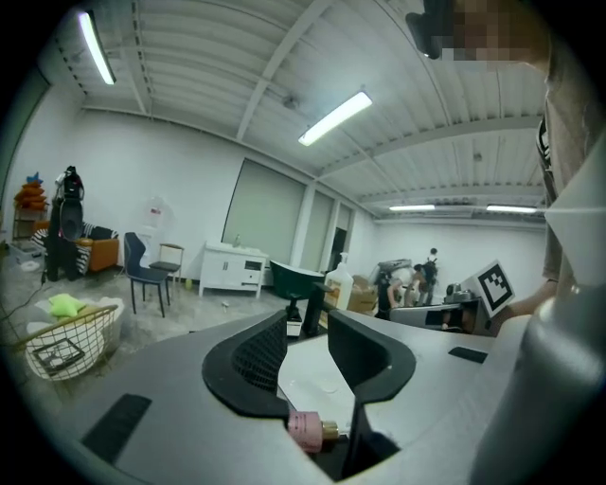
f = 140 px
Is the gap between the camera and the spot at pixel (285, 273) smaller than 4 ft? Yes or no? Answer: No.
8 ft: is the spot at pixel (329, 218) farther than that from the camera? Yes or no? Answer: Yes.
At what distance from the camera does the spot at pixel (255, 275) appear (feet)? Answer: 7.7 ft.
Let me check the distance from the spot at pixel (183, 220) to the spot at pixel (319, 166). Use feet. Answer: 9.9 ft.
How much is the distance from the spot at pixel (285, 273) to the spot at pixel (383, 324) (feet)? Answer: 8.9 ft.
